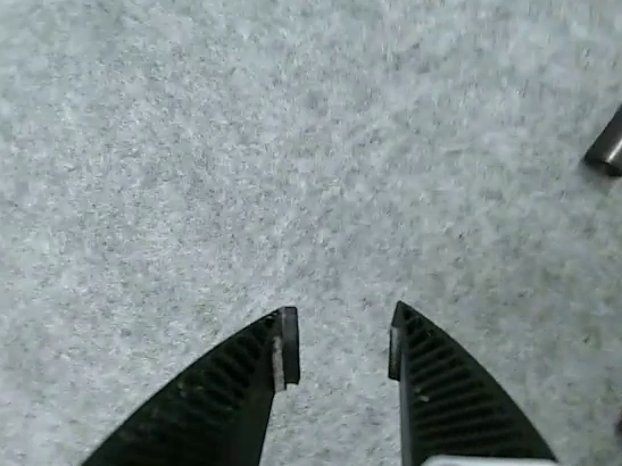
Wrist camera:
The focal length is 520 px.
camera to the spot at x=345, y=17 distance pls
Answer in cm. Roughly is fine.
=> Its depth is about 22 cm.
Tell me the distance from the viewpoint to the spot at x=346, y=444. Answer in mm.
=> It's roughly 231 mm from the lens.
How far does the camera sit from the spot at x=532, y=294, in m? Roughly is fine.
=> The spot at x=532, y=294 sits about 0.23 m away.
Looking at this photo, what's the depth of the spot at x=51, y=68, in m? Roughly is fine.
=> I'd estimate 0.21 m.
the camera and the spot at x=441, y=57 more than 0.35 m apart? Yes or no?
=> no
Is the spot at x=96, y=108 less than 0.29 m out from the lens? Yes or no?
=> yes
